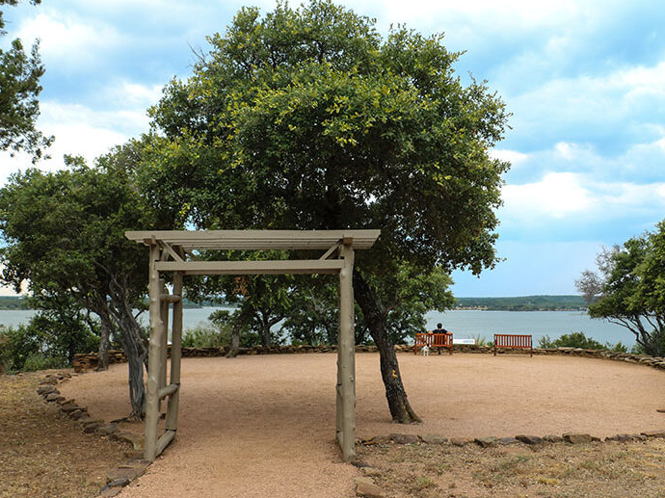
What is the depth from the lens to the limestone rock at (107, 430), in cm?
910.2
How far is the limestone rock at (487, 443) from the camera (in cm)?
791.4
